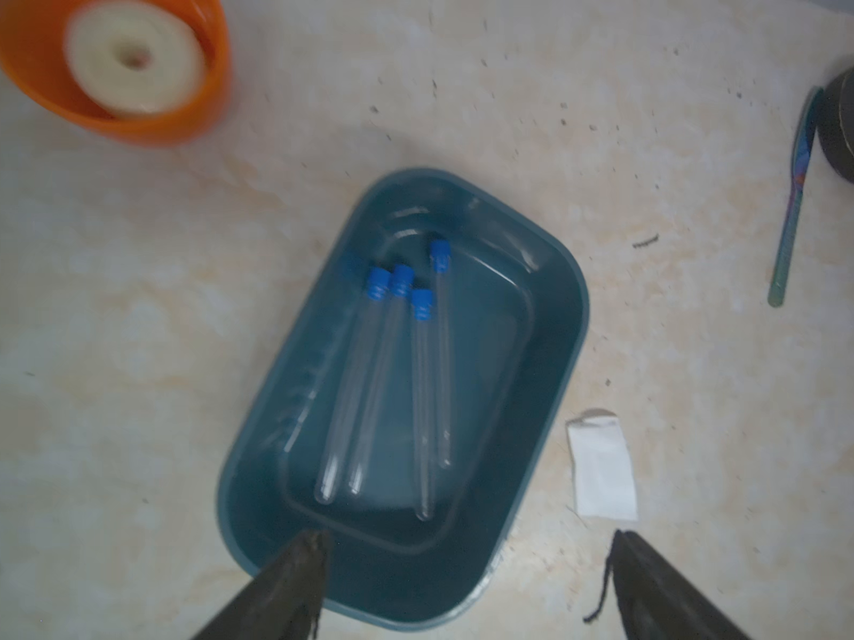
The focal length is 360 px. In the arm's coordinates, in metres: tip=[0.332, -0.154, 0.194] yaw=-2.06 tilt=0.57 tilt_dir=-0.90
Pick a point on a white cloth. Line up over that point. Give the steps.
White cloth: at (603, 472)
Spot straight below the gripper: (398, 424)
Error right in the picture ≈ 0.172 m
Error up in the picture ≈ -0.046 m
Picture right, in the arm's axes = (cos(yaw), sin(yaw)) = (cos(-2.06), sin(-2.06)) = (-0.470, -0.883)
Picture up, in the arm's axes = (-sin(yaw), cos(yaw)) = (0.883, -0.470)
Move = error right * picture right + error up * picture up = 0.172 * (-0.470, -0.883) + (-0.046) * (0.883, -0.470) = (-0.121, -0.130) m
Goal = tip + move = (0.332, -0.154) + (-0.121, -0.130) = (0.211, -0.284) m
Length of the move = sqrt((-0.121)^2 + (-0.130)^2) = 0.178 m
Already lined up (within 0.02 m)? 0.178 >= 0.02, so no
